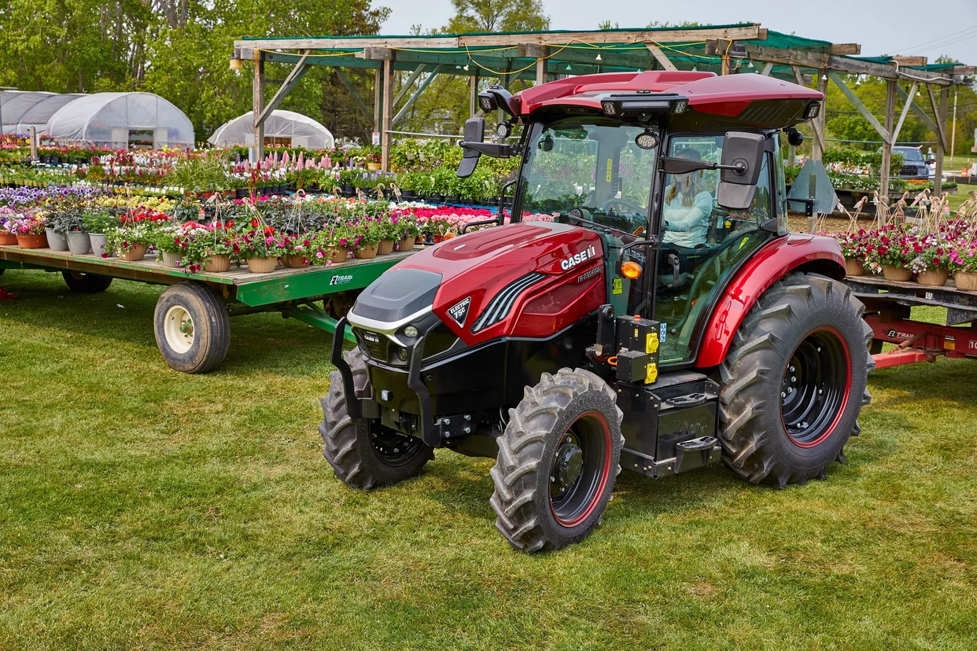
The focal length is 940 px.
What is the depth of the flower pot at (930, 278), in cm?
650.4
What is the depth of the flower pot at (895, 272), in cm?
671.5
